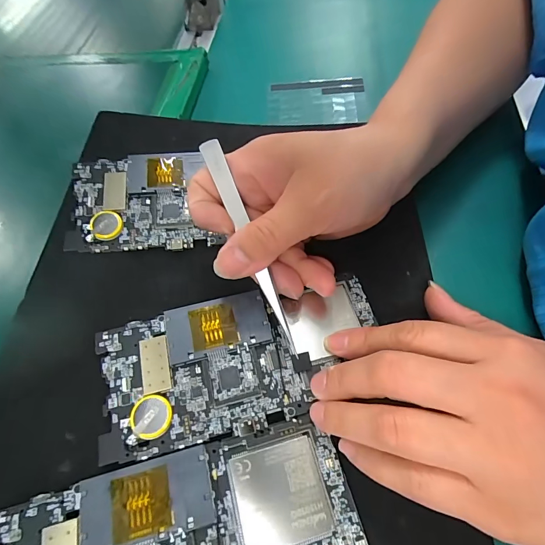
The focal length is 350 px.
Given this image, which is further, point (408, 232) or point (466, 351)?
point (408, 232)

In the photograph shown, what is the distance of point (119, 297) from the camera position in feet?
0.71

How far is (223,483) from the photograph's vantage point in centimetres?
16.5

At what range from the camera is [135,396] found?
18.2 cm

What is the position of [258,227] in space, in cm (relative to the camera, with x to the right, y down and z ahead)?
(-0.7, -2.2, 17.0)

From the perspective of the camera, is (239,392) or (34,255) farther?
(34,255)

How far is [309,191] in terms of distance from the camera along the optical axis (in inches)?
6.62

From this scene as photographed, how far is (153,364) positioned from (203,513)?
7.4cm

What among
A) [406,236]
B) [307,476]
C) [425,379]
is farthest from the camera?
[406,236]

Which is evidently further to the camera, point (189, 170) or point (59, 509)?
point (189, 170)

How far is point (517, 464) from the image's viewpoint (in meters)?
0.12

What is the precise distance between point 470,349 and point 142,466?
0.518 ft

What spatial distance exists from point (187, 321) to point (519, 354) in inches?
6.24

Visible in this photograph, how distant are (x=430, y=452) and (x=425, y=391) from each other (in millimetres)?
22

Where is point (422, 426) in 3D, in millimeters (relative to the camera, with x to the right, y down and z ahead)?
(58, 59, 134)

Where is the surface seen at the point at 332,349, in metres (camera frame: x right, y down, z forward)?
(0.033, 0.042, 0.190)

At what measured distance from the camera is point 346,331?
0.19 meters

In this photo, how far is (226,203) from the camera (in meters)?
0.19

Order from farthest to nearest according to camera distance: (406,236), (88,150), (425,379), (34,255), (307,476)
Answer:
(34,255)
(88,150)
(406,236)
(307,476)
(425,379)

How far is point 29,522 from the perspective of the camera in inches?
6.10

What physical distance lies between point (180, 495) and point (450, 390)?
0.13 meters

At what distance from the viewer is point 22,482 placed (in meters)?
0.17

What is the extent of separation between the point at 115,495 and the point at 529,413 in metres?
0.17
